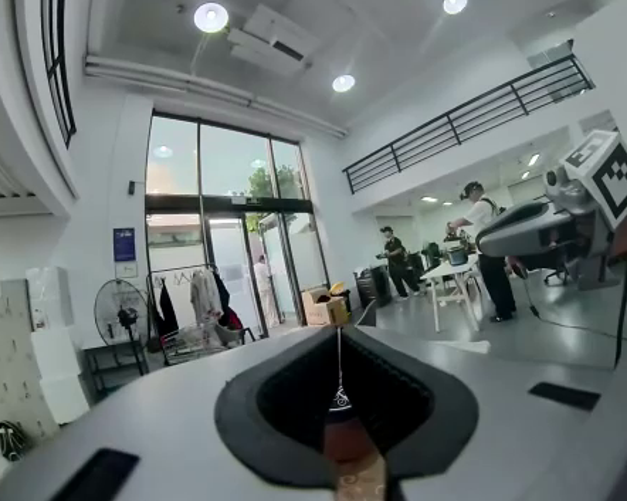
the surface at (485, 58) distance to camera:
266 centimeters.
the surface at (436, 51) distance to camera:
317 centimeters.
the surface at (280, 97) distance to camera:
439 centimeters.
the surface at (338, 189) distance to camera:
550 centimeters.
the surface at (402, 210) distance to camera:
622 centimeters.
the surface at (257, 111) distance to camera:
416 centimeters.
